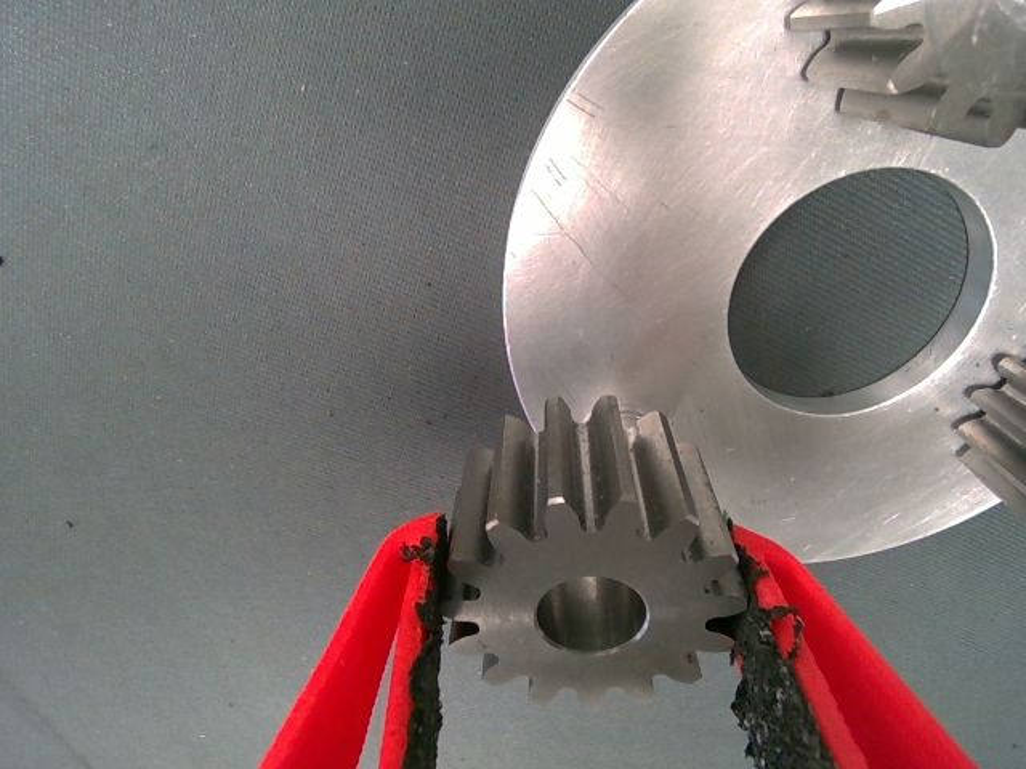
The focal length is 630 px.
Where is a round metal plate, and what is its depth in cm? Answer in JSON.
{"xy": [690, 132], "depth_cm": 10.8}
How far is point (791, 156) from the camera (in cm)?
11.0
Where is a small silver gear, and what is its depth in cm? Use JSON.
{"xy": [593, 559], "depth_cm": 8.0}
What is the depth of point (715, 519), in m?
0.083
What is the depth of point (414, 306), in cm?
12.8
